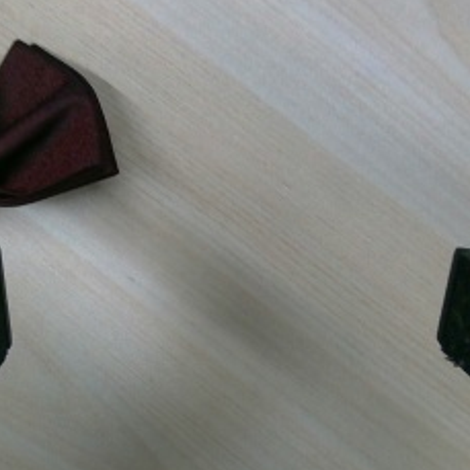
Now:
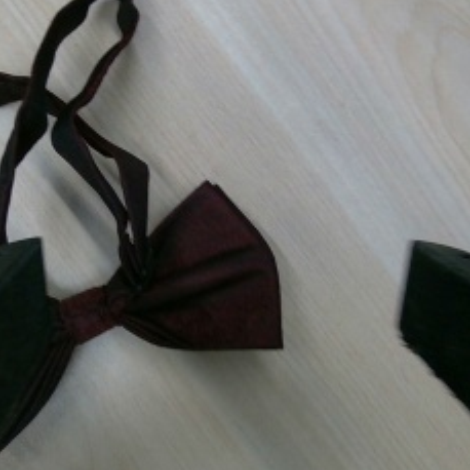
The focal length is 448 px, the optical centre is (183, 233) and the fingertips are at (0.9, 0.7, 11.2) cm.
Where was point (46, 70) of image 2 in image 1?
out of view
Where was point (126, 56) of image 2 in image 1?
out of view
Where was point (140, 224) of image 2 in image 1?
out of view
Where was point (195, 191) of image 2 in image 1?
[9, 53]
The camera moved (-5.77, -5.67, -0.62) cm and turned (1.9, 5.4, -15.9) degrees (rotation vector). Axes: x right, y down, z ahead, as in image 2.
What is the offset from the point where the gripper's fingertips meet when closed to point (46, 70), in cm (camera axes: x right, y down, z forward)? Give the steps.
In image 1: out of view, so can't triangulate
Depth ≈ 15.3 cm
Right of the camera = (x − centre x) × depth / focal length = (46 − 183) × 15.3 / 448 = -4.7 cm
Down from the camera = (y − centre y) × depth / focal length = (70 − 233) × 15.3 / 448 = -5.6 cm
Offset = (right, down, depth) − fingertips = (-4.7, -5.6, 15.3) − (0.9, 0.7, 11.2) = (-5.6, -6.3, 4.1) cm
Between the fingers? no
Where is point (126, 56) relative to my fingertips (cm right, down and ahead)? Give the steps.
In image 1: out of view, so can't triangulate
Depth ≈ 15.7 cm
Right of the camera = (x − centre x) × depth / focal length = (126 − 183) × 15.7 / 448 = -2.0 cm
Down from the camera = (y − centre y) × depth / focal length = (56 − 233) × 15.7 / 448 = -6.2 cm
Offset = (right, down, depth) − fingertips = (-2.0, -6.2, 15.7) − (0.9, 0.7, 11.2) = (-2.9, -6.9, 4.5) cm
Between the fingers? no
